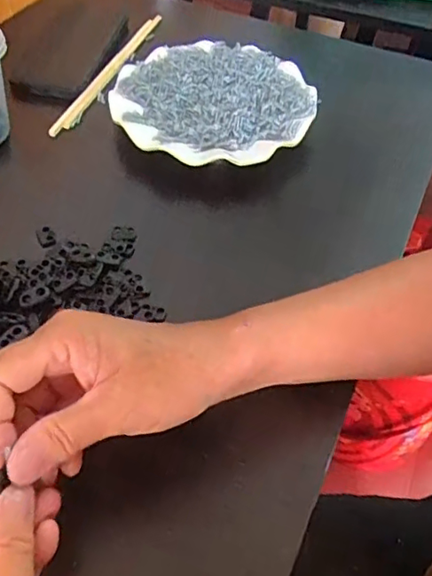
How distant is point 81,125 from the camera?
1.688ft

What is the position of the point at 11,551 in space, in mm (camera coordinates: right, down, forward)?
(-84, 108, 231)

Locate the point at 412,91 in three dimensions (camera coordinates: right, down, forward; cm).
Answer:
(19.9, -19.8, 56.7)

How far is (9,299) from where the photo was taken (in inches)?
14.64

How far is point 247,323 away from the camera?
28.8cm

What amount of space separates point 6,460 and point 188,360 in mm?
92

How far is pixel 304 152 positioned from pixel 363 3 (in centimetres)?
30.7

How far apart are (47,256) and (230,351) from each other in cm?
18.5

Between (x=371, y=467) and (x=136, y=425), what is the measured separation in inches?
36.13

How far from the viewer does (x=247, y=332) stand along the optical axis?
284 mm

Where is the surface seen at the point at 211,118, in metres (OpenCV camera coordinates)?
(-0.004, -0.153, 0.503)

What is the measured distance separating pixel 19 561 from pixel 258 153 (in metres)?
0.346

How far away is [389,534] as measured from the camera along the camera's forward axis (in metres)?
0.460

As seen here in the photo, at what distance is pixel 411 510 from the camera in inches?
19.31

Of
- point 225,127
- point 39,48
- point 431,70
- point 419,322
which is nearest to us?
point 419,322

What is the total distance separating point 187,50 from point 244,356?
15.43 inches

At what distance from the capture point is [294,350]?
0.967 ft

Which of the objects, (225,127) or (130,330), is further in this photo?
(225,127)

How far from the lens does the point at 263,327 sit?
0.289m

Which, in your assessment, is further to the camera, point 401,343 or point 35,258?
point 35,258

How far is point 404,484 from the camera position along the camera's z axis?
1114 mm

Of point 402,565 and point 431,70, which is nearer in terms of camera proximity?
point 402,565

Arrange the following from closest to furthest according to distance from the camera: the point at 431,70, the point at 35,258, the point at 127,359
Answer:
the point at 127,359 < the point at 35,258 < the point at 431,70
